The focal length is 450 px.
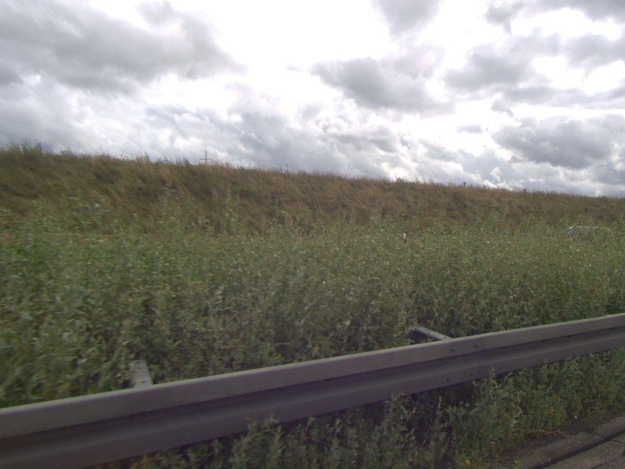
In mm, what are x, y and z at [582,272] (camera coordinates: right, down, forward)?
(2296, 308, 3858)

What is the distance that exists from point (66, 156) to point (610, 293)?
2564cm

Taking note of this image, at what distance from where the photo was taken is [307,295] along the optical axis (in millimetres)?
2685

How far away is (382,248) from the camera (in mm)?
20647

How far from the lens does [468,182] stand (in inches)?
1610

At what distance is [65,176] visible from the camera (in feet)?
73.7

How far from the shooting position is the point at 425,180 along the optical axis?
3738 cm

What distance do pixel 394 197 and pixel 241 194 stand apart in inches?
467

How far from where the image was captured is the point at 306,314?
2.68 metres

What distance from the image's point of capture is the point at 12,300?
2.08 m

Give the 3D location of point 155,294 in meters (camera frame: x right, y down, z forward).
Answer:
(-0.90, 0.33, 2.60)

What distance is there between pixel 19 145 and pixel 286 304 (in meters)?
25.4

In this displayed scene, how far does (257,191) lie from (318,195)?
440 cm

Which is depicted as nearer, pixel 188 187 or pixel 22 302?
pixel 22 302

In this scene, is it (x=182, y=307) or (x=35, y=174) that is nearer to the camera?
(x=182, y=307)

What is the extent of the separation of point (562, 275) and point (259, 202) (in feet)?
76.5

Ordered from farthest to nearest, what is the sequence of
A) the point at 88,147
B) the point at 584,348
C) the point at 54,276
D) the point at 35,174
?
the point at 88,147 → the point at 35,174 → the point at 584,348 → the point at 54,276

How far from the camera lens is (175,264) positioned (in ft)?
9.23

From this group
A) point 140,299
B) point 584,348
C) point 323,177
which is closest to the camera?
point 140,299

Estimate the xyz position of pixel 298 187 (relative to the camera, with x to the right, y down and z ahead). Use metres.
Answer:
(-0.95, -2.91, 29.20)

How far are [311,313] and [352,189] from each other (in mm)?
29475

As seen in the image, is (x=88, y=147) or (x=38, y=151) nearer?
(x=38, y=151)

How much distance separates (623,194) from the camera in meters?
54.7
